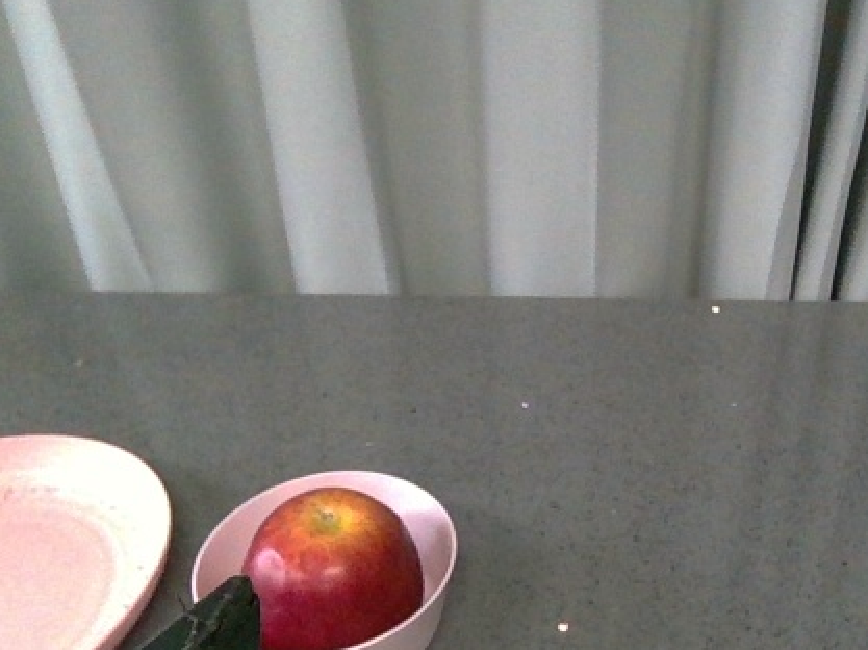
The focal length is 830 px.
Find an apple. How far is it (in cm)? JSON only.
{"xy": [332, 565], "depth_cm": 35.1}
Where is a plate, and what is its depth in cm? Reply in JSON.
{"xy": [17, 548], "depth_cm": 45.1}
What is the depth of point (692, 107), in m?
0.633
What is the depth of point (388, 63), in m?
0.640
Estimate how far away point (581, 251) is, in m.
0.687
